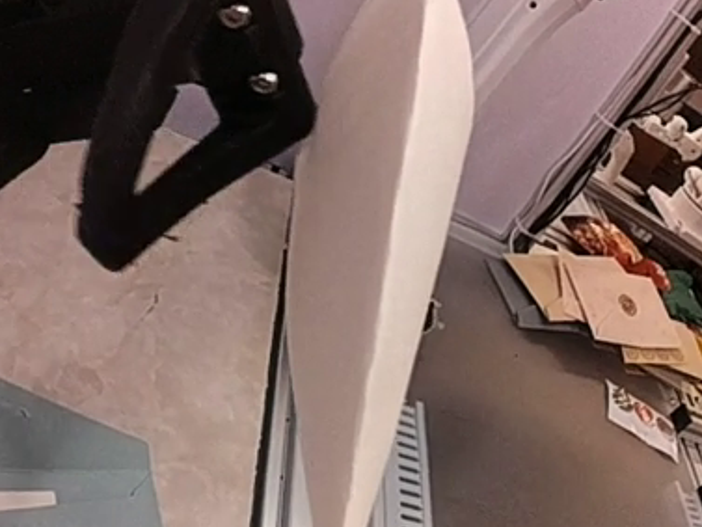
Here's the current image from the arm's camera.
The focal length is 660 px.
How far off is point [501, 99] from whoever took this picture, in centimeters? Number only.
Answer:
72.0
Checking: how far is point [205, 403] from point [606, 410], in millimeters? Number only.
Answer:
448
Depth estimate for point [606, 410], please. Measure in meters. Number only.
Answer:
0.668
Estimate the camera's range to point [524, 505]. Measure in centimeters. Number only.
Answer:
50.3
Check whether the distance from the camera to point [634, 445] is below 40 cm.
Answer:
Nope
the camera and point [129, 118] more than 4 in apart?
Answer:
Yep
